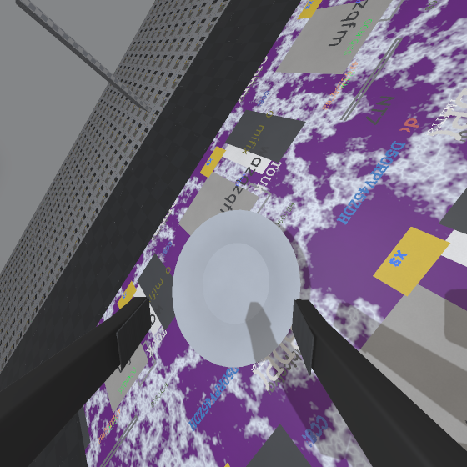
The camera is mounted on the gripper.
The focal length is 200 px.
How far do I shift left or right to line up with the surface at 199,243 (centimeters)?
About 3.6 centimeters left.
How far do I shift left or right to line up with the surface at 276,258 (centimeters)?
About 4.3 centimeters right.
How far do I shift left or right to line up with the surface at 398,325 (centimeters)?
About 11.6 centimeters right.
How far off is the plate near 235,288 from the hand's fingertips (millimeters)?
Close to 94 millimeters.
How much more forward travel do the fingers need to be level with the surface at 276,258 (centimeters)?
Approx. 7.4 centimeters.
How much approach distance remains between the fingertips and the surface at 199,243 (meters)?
The surface at 199,243 is 0.125 meters ahead.
